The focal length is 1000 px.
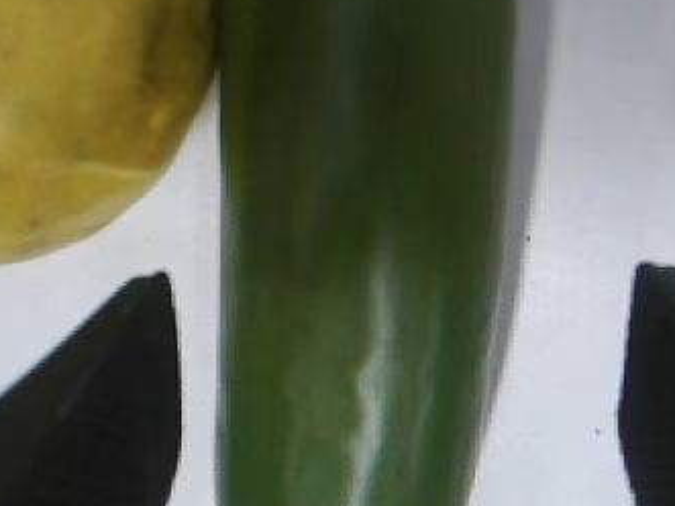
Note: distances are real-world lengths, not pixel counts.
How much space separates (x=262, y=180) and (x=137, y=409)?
0.048 metres

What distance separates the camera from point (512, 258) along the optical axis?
0.586 ft

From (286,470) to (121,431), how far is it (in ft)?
0.189

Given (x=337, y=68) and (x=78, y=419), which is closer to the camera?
(x=78, y=419)

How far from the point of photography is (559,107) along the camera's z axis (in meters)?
0.166

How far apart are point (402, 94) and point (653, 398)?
0.167 feet

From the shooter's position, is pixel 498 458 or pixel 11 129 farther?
pixel 498 458

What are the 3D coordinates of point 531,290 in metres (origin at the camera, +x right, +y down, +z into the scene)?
(0.035, 0.007, 0.180)

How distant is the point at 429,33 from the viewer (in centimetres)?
13.1

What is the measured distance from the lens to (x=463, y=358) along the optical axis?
0.498 feet

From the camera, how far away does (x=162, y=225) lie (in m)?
0.195

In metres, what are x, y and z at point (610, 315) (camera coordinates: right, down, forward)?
(0.048, 0.011, 0.177)

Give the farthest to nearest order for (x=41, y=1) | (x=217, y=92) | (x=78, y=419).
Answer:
(x=217, y=92), (x=41, y=1), (x=78, y=419)

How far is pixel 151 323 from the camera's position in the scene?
0.356 feet

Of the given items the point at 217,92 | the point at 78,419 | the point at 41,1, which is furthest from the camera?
the point at 217,92

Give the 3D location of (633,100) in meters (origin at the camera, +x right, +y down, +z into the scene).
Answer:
(0.049, -0.025, 0.162)

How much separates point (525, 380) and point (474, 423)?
2.7cm

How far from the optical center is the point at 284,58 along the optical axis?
0.448 feet

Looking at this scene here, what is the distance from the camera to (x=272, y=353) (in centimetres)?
15.1

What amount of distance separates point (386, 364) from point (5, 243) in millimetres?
57

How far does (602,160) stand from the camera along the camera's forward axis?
0.549 feet

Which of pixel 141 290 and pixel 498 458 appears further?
pixel 498 458

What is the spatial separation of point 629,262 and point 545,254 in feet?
0.047
